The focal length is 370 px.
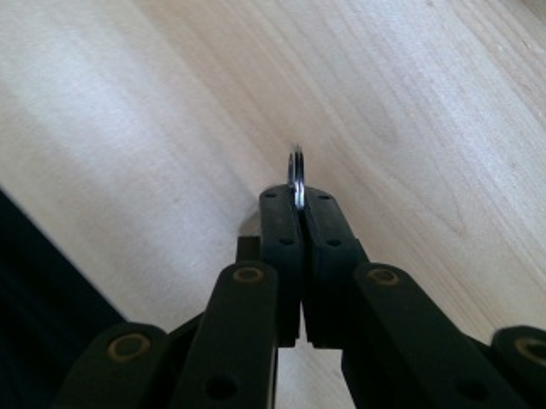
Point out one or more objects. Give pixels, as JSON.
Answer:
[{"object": "metal key ring", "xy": [296, 169]}]

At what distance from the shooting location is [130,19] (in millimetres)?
140

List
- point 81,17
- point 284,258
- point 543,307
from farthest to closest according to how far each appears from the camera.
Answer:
point 543,307, point 81,17, point 284,258

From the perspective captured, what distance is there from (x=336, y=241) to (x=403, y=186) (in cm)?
7.8

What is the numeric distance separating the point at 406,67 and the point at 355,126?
3.0 cm

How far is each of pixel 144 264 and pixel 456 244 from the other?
0.429ft

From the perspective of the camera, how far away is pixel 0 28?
13.9 centimetres

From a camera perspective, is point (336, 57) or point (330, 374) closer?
point (336, 57)

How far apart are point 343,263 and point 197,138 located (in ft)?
0.292

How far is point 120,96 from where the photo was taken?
14.4 cm

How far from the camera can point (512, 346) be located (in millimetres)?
59

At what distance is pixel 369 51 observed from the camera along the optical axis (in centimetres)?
14.3

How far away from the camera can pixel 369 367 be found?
2.60 inches

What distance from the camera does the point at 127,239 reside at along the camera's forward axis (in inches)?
6.02

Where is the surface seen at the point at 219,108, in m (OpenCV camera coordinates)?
(-0.021, -0.038, 0.145)

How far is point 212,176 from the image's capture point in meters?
0.149

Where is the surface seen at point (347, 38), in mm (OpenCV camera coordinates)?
(28, -64, 142)
